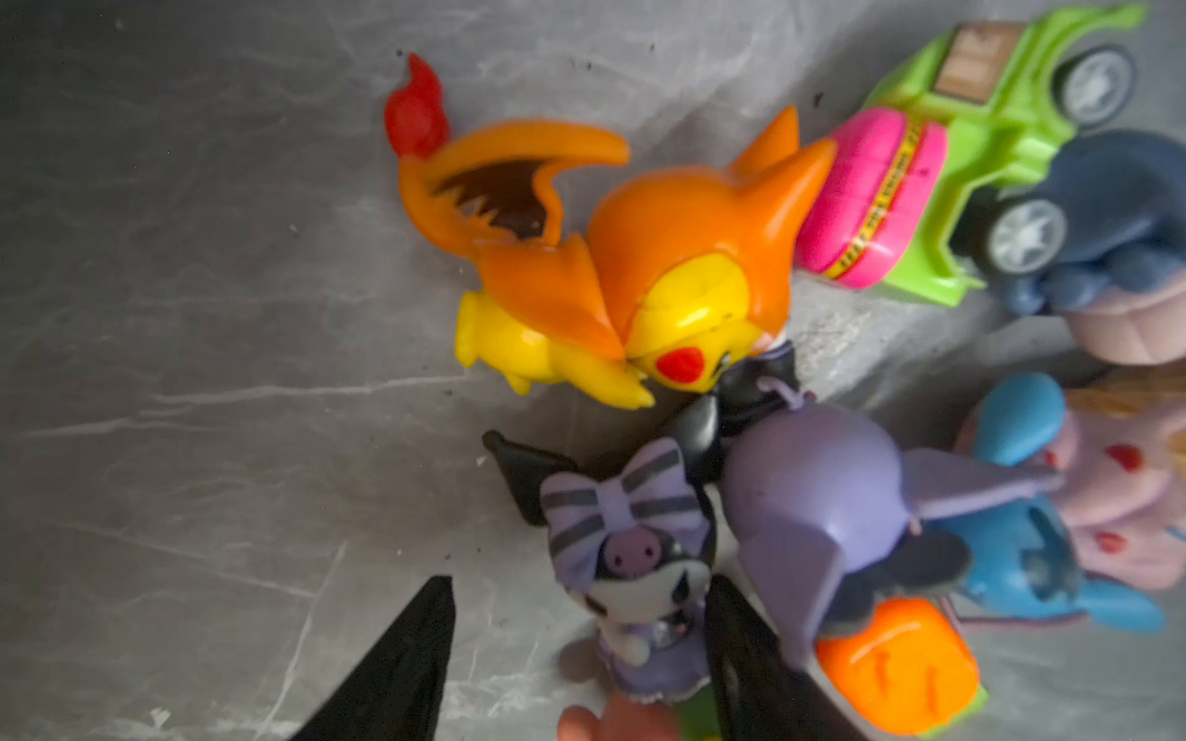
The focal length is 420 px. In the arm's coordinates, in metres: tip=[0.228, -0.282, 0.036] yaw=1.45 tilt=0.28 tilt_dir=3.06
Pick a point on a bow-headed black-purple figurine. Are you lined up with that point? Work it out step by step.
Bow-headed black-purple figurine: at (632, 564)
Spot straight below the gripper: (581, 598)
Offset right in the picture ≈ 0.010 m
Offset up in the picture ≈ 0.017 m
Picture right, in the arm's axes = (cos(yaw), sin(yaw)) = (cos(1.45), sin(1.45)) = (0.121, 0.993)
Picture up, in the arm's axes = (-sin(yaw), cos(yaw)) = (-0.993, 0.121)
Move = offset right × picture right + offset up × picture up = 0.010 × (0.121, 0.993) + 0.017 × (-0.993, 0.121) = (-0.016, 0.012) m
Target = tip + move = (0.228, -0.282) + (-0.016, 0.012) = (0.212, -0.270) m
Length of the move = √((-0.016)² + 0.012²) = 0.02000 m
Lined up (within 0.02 m)? 0.02000 ≥ 0.02, so no
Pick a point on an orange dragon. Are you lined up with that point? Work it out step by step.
Orange dragon: at (642, 257)
Spot straight below the gripper: (581, 598)
Offset right in the picture ≈ 0.011 m
Offset up in the picture ≈ 0.070 m
Picture right, in the arm's axes = (cos(yaw), sin(yaw)) = (cos(1.45), sin(1.45)) = (0.121, 0.993)
Picture up, in the arm's axes = (-sin(yaw), cos(yaw)) = (-0.993, 0.121)
Move = offset right × picture right + offset up × picture up = 0.011 × (0.121, 0.993) + 0.070 × (-0.993, 0.121) = (-0.068, 0.019) m
Target = tip + move = (0.228, -0.282) + (-0.068, 0.019) = (0.160, -0.263) m
Length of the move = √((-0.068)² + 0.019²) = 0.071 m
Lined up (within 0.02 m)? 0.071 ≥ 0.02, so no
